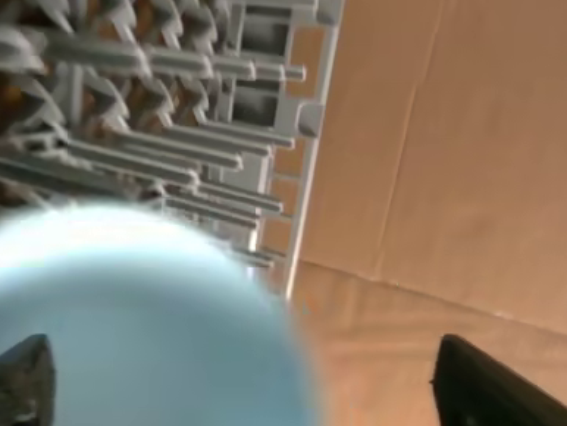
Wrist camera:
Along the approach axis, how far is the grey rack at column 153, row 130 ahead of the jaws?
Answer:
23.7 cm from the fingertips.
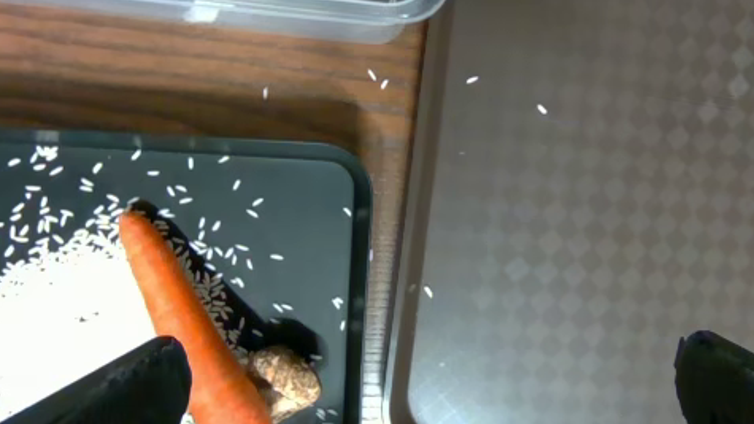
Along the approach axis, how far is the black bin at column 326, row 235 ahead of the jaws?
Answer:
17.4 cm from the fingertips.
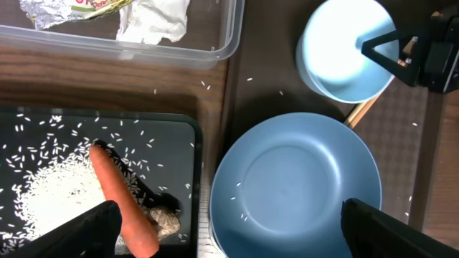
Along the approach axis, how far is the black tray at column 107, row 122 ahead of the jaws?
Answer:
18.0 cm from the fingertips.
